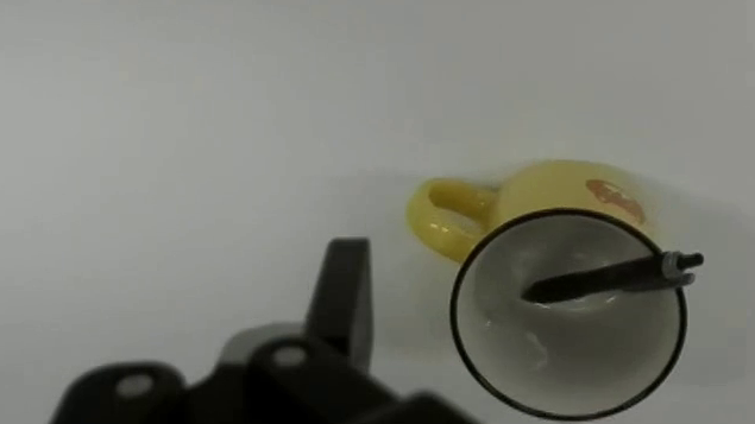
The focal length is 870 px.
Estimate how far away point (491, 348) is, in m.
0.385
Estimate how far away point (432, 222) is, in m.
0.365
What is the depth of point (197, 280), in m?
0.468
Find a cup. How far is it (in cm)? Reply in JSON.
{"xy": [577, 358], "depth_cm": 40.5}
